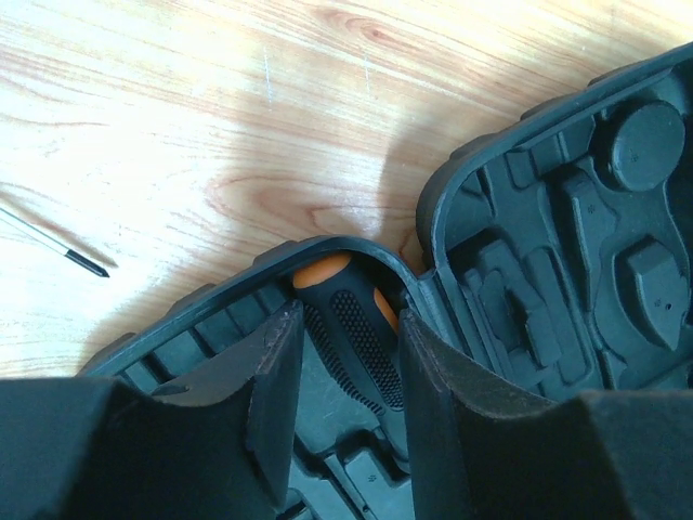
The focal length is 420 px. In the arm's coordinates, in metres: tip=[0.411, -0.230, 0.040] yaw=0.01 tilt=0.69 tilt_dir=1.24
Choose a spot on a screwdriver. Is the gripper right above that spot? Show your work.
Screwdriver: pixel (350, 316)
Where the gripper would land: (350, 316)
Gap right in the image ≈ -0.002 m
Gap up in the image ≈ 0.002 m
Image right, in the arm's axes = (cos(yaw), sin(yaw)) = (cos(0.01), sin(0.01)) = (1.000, 0.010)
Image up, in the arm's axes = (-sin(yaw), cos(yaw)) = (-0.010, 1.000)
Move = gap right × image right + gap up × image up = -0.002 × (1.000, 0.010) + 0.002 × (-0.010, 1.000) = (-0.002, 0.002) m
Goal = tip + move = (0.411, -0.230) + (-0.002, 0.002) = (0.409, -0.228) m
Distance to move = √((-0.002)² + 0.002²) = 0.003 m
Lined up (within 0.02 m)? 0.003 < 0.02, so yes
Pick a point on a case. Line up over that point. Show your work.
Case: pixel (554, 222)
Where the gripper would land: (350, 316)
Gap right in the image ≈ 0.090 m
Gap up in the image ≈ 0.030 m
Image right, in the arm's axes = (cos(yaw), sin(yaw)) = (cos(0.01), sin(0.01)) = (1.000, 0.010)
Image up, in the arm's axes = (-sin(yaw), cos(yaw)) = (-0.010, 1.000)
Move = gap right × image right + gap up × image up = 0.090 × (1.000, 0.010) + 0.030 × (-0.010, 1.000) = (0.090, 0.031) m
Goal = tip + move = (0.411, -0.230) + (0.090, 0.031) = (0.501, -0.199) m
Distance to move = √(0.090² + 0.031²) = 0.095 m
Lined up to begin with (within 0.02 m)? 0.095 ≥ 0.02, so no
